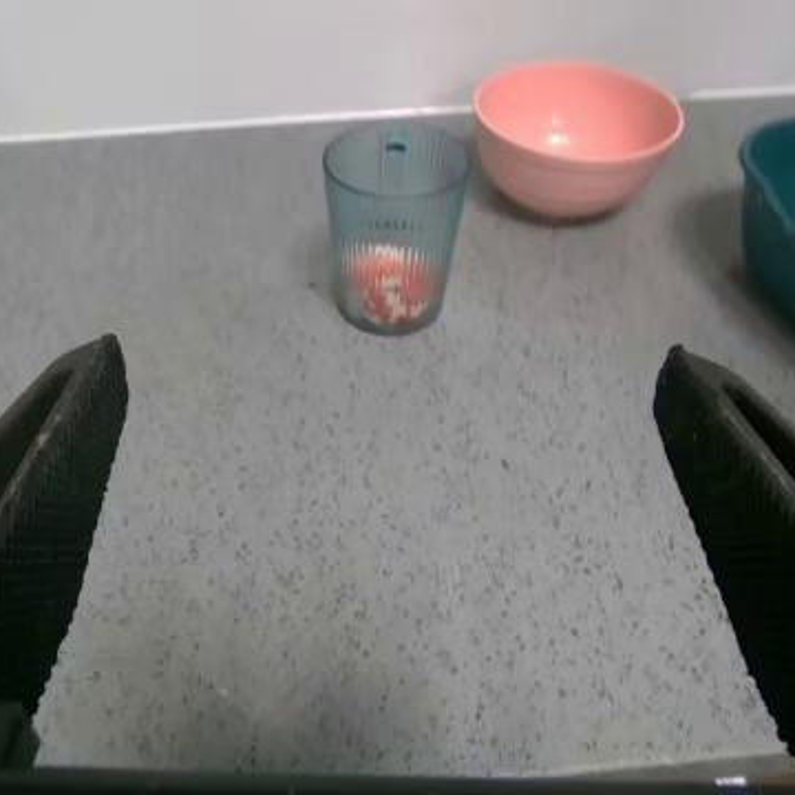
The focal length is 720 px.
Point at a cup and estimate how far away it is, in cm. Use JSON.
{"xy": [394, 226], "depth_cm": 40.3}
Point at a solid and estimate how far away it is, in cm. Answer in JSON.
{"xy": [385, 281], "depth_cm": 43.3}
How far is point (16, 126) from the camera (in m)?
0.649
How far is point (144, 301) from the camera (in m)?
0.499
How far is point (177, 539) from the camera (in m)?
0.369
